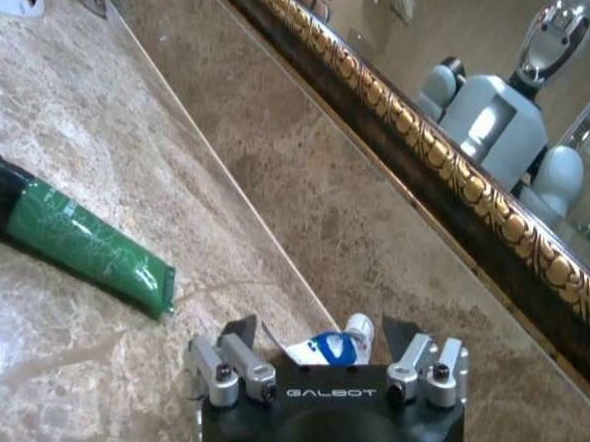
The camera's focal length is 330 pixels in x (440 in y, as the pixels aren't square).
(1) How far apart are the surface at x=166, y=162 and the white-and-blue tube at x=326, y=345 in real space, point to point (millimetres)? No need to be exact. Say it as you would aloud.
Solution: two hundred eight millimetres
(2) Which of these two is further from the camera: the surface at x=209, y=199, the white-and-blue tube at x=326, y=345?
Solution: the surface at x=209, y=199
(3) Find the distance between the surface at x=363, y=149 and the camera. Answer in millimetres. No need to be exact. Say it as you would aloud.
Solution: three hundred thirty-nine millimetres
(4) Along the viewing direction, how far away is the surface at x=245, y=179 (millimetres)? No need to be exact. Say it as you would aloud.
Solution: four hundred seven millimetres
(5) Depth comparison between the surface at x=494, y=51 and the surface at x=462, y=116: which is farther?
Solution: the surface at x=494, y=51
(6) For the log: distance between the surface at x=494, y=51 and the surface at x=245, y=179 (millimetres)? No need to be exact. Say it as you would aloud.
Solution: two thousand three hundred seventy-two millimetres
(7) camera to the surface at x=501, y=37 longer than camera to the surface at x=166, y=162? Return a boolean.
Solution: true
